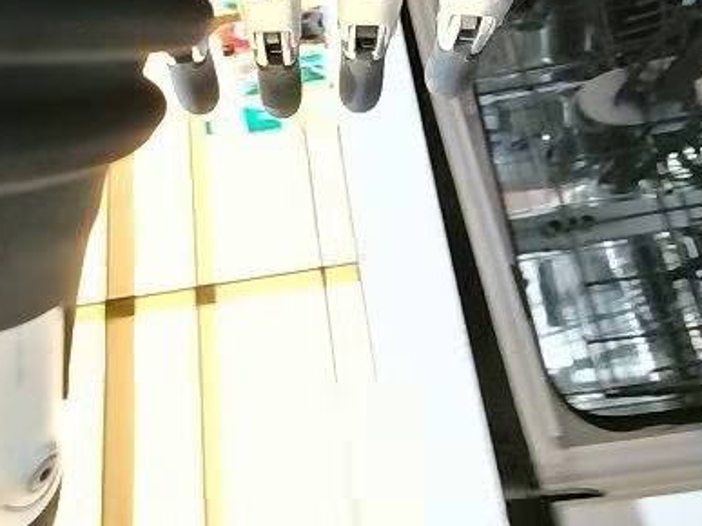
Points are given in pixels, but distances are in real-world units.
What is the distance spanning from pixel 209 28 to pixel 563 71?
1.806 ft

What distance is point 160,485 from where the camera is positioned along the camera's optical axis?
2.992 ft

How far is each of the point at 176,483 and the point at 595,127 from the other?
78.8 centimetres

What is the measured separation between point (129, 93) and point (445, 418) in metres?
0.216

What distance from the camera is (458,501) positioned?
0.772ft

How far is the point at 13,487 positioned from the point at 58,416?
11 millimetres

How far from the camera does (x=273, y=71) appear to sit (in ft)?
0.559

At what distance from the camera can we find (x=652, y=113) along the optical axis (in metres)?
0.521

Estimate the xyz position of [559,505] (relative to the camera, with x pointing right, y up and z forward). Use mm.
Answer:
(87, -103, 256)

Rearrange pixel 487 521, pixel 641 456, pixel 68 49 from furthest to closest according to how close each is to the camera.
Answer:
pixel 641 456, pixel 487 521, pixel 68 49

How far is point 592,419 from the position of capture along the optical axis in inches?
12.20

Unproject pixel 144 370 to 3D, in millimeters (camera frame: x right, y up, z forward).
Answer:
(-361, -190, 964)

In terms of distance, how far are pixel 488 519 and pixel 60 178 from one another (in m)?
0.224

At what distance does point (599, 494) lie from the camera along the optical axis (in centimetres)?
26.9

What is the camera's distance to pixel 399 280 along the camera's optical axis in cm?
27.6

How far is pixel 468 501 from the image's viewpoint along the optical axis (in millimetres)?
235

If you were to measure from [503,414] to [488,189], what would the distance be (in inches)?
5.22

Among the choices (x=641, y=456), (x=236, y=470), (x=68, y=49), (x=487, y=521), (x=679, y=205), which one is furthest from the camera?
(x=236, y=470)

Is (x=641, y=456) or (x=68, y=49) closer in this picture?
(x=68, y=49)

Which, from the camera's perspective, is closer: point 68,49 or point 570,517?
point 68,49

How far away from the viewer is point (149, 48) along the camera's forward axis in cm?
5.8

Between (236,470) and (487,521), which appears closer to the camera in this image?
(487,521)

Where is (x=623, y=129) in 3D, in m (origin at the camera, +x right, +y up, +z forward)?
(0.231, 0.114, 0.528)
